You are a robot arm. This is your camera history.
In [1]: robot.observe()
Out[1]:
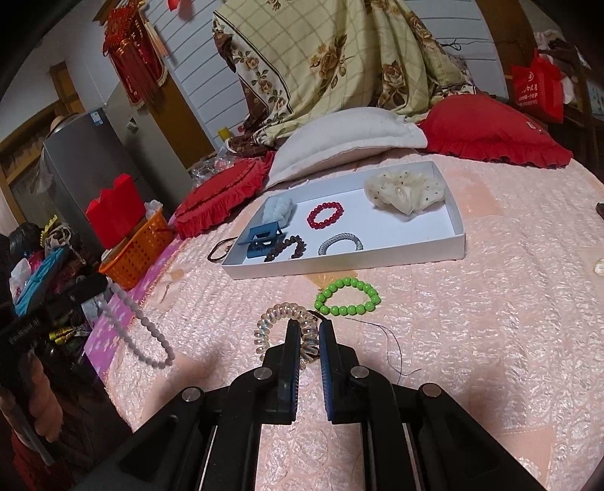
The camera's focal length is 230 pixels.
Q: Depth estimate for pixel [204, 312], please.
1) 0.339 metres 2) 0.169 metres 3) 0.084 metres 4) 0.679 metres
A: 1
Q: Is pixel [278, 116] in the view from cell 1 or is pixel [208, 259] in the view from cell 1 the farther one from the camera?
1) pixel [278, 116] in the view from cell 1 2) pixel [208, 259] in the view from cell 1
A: 1
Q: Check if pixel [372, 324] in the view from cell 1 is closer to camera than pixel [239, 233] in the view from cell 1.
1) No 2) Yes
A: 2
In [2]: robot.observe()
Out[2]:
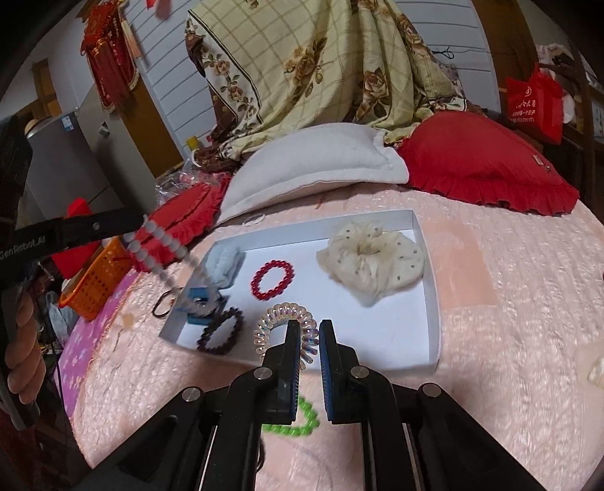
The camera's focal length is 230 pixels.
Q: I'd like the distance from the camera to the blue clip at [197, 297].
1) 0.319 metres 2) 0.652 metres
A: 1
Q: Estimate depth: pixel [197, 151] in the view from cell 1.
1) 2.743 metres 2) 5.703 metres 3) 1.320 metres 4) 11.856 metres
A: 3
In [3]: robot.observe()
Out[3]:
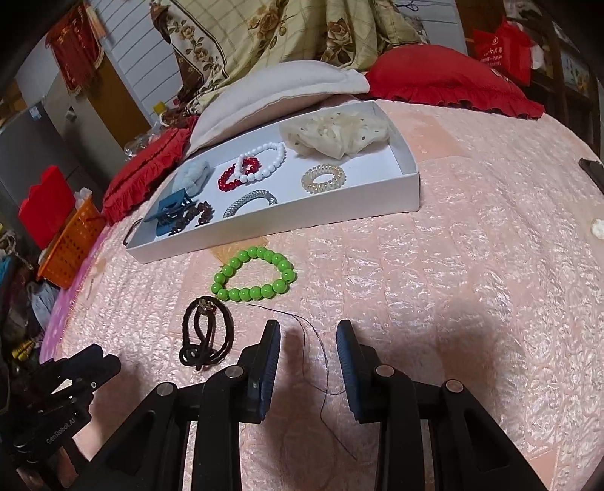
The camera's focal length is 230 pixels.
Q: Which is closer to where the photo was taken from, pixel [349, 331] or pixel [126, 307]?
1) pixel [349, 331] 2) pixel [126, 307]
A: 1
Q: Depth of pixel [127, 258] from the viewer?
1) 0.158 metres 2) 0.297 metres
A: 2
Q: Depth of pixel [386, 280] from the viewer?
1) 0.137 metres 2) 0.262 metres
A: 1
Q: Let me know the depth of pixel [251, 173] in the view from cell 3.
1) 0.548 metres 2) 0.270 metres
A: 2
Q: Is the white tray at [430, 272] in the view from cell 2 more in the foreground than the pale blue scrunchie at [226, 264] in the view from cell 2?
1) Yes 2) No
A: 1
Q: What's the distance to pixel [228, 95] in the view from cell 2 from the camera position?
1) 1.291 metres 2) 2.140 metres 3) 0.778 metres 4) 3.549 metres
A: 3
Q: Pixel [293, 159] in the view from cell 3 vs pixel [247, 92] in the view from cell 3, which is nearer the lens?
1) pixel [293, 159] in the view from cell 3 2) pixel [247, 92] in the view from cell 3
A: 1
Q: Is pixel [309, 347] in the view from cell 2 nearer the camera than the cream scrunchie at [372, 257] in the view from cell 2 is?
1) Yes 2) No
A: 1
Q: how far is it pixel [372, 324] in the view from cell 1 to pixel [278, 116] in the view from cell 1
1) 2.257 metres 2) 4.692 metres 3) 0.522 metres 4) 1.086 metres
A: 4
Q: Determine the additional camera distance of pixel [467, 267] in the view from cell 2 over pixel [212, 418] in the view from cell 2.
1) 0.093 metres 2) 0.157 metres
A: 2
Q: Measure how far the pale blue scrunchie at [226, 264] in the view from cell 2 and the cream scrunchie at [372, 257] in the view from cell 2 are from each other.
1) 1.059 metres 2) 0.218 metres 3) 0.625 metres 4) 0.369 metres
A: 2
